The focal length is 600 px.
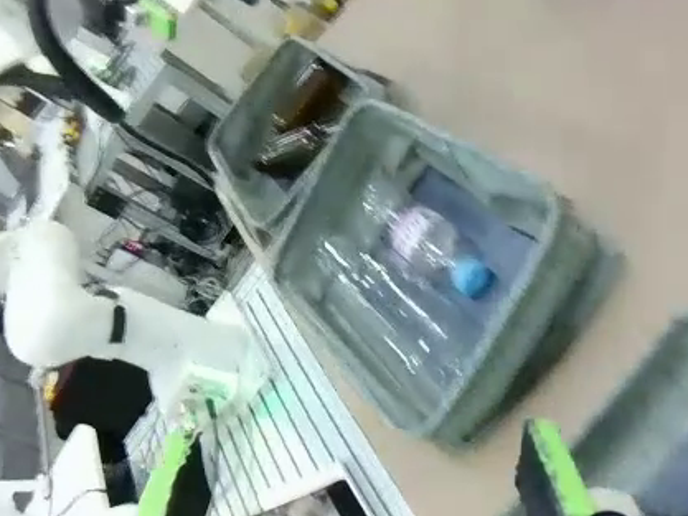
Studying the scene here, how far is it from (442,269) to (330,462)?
34.3 cm

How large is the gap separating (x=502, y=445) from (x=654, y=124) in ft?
1.037

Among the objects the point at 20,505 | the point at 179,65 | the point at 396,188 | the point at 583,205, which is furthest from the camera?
the point at 179,65

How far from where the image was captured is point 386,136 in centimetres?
62.9

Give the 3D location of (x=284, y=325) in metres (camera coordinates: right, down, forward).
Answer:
(-0.096, 0.109, 0.956)

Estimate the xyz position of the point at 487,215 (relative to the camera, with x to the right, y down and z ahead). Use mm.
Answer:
(141, -42, 572)

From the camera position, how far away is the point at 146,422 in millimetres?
1126

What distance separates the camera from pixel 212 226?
101.23 inches

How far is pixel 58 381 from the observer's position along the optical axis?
2.132m

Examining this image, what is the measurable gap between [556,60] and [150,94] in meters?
1.739

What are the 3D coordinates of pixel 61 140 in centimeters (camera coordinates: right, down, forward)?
(-129.9, -54.3, 249.5)

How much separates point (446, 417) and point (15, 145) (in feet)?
10.366

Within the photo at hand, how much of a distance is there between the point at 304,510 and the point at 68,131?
2377 mm

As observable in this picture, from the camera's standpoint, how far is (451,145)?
493 millimetres

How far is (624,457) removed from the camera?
1.234 ft

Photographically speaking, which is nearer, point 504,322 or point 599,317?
point 504,322

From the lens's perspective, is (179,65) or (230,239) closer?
(179,65)

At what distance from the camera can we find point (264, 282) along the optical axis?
3.441 ft

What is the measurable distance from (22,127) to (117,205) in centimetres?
115.0

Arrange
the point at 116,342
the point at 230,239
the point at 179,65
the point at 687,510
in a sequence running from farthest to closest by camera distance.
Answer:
the point at 230,239
the point at 179,65
the point at 116,342
the point at 687,510

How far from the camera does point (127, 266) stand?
2336 mm

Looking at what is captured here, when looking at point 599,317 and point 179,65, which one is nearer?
point 599,317

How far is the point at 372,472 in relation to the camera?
716 millimetres
